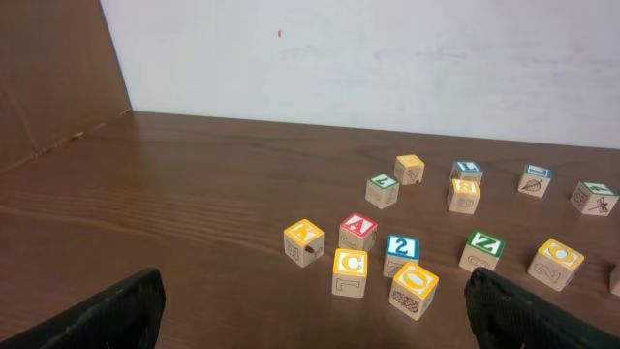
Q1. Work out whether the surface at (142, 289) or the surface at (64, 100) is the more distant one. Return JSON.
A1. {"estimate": "surface at (64, 100)"}

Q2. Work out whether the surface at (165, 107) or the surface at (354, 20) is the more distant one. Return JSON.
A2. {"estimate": "surface at (165, 107)"}

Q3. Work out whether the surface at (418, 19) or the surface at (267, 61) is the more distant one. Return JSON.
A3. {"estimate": "surface at (267, 61)"}

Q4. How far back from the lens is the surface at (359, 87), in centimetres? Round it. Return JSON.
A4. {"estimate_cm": 58}

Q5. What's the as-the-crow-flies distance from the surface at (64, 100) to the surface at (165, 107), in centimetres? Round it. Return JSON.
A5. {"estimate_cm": 18}

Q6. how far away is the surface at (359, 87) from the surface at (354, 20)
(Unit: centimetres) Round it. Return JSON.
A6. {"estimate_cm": 11}

